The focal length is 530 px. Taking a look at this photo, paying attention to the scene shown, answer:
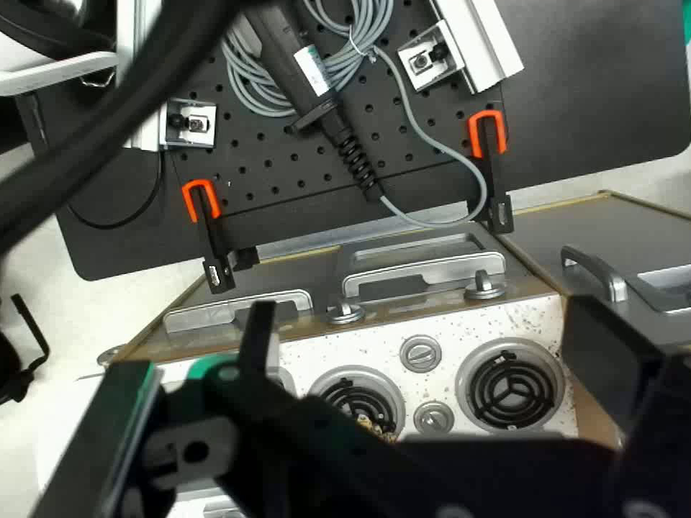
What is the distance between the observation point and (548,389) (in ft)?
2.202

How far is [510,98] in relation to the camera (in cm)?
49.3

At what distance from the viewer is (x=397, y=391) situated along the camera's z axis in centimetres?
69.6

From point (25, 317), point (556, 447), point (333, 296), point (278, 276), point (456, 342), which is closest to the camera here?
point (556, 447)

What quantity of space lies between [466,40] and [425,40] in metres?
0.038

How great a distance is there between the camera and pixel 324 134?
1.601ft

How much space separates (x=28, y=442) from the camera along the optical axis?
1482mm

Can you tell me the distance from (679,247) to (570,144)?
332 mm

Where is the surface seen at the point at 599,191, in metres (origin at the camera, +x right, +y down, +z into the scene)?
(0.563, -0.149, 1.188)

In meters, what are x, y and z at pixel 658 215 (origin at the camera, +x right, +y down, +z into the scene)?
(0.521, -0.073, 0.895)

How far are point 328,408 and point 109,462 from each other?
0.123 feet

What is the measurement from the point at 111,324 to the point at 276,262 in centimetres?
51.0

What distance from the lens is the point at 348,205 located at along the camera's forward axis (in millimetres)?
515

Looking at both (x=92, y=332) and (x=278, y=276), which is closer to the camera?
(x=278, y=276)

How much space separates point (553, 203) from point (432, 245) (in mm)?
374

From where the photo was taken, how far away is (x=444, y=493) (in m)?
0.073

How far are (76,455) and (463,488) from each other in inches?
2.48

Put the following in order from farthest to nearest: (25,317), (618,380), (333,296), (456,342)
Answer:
(25,317)
(333,296)
(456,342)
(618,380)

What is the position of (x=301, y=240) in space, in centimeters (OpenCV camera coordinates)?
(-10.8, -4.5, 129.2)

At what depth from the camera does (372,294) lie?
80.6 cm

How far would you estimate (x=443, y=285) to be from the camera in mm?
788

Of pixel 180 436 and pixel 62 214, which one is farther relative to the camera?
pixel 62 214

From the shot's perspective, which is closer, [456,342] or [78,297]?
[456,342]
